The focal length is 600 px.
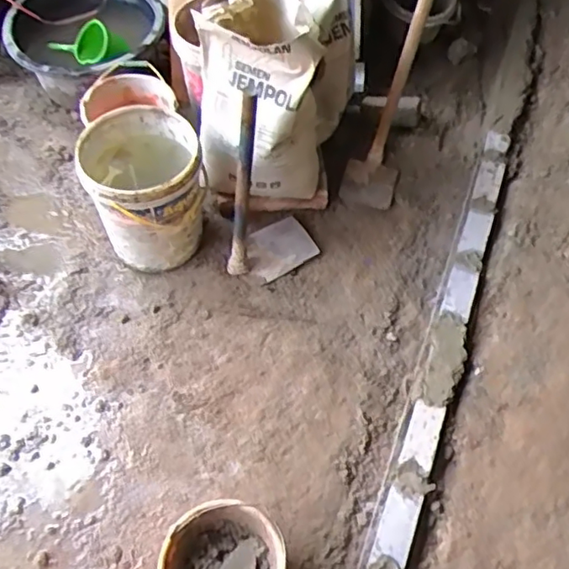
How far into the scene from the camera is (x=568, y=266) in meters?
1.67

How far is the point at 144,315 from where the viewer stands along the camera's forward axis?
166.7 centimetres

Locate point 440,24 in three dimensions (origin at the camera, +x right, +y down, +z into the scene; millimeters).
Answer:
(555, -922, 2117)

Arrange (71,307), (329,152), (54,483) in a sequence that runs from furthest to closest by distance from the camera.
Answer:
(329,152) → (71,307) → (54,483)

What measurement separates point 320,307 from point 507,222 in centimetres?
63.4

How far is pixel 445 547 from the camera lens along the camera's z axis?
131.6cm

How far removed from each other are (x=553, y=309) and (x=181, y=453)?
1.04 m

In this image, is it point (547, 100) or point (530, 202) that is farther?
point (547, 100)

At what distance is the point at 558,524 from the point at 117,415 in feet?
3.50

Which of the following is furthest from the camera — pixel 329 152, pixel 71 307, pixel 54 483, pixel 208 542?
pixel 329 152

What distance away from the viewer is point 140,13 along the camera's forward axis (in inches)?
84.81

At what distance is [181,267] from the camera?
1.74 metres

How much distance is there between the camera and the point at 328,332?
1.63 metres

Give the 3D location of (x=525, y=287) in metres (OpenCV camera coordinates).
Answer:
(0.671, 0.009, 1.653)

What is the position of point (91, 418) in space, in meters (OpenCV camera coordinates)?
(-0.487, 0.337, 1.504)

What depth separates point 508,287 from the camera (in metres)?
1.66

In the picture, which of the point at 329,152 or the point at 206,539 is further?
the point at 329,152

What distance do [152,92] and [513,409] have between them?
1.43 metres

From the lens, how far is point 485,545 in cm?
130.2

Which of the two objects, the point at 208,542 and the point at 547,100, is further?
the point at 547,100

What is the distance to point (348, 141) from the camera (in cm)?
197.1

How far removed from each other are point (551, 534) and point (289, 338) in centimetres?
76.9

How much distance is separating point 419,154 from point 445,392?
867 millimetres
